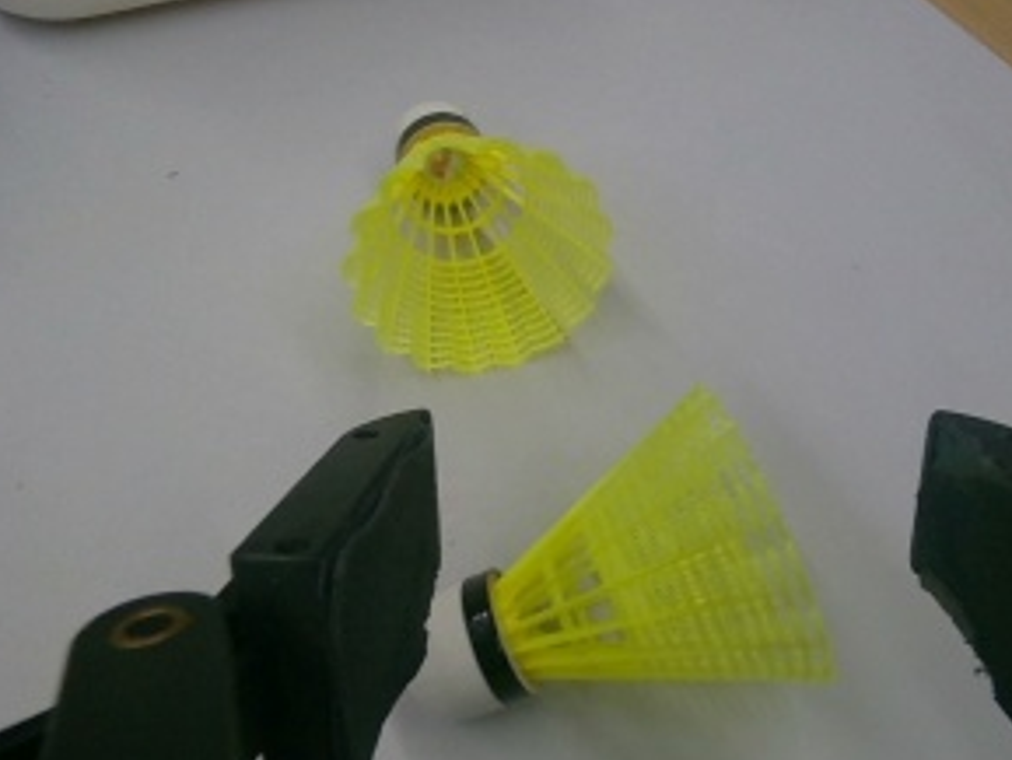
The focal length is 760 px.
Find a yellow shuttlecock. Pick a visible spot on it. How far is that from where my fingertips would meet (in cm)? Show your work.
Where the fingertips would meet: pixel (671, 453), depth ≈ 11.2 cm
Yellow shuttlecock: pixel (474, 264), depth ≈ 20.9 cm
Forward = object depth − fingertip depth = 20.9 − 11.2 = 9.7 cm
Right of the fingertips ≈ -4.6 cm
Down from the fingertips ≈ -4.6 cm
Straight-line distance = √(forward² + right² + down²) = √(9.7² + (-4.6)² + (-4.6)²) = 11.7 cm
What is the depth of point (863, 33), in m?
0.301
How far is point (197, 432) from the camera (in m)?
0.188
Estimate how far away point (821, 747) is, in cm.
16.7
